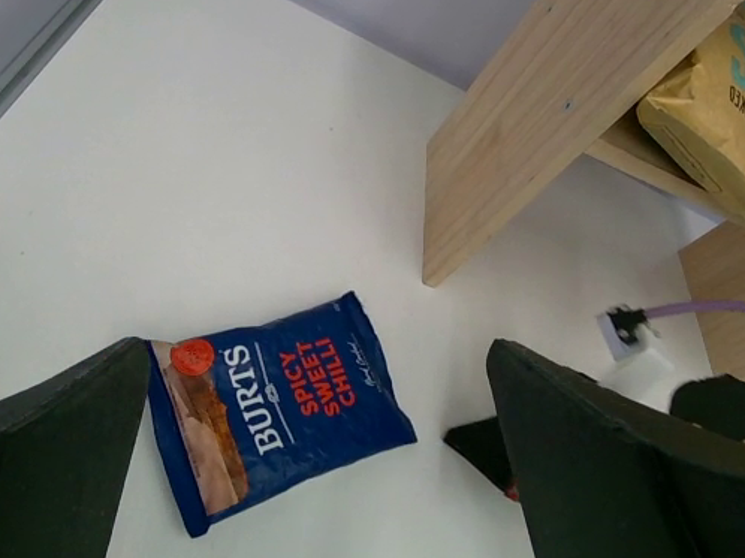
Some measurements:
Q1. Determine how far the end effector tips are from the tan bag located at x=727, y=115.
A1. 35.4 centimetres

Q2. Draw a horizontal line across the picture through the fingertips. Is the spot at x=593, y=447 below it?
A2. yes

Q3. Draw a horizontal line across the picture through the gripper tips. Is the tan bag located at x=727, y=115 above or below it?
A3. above

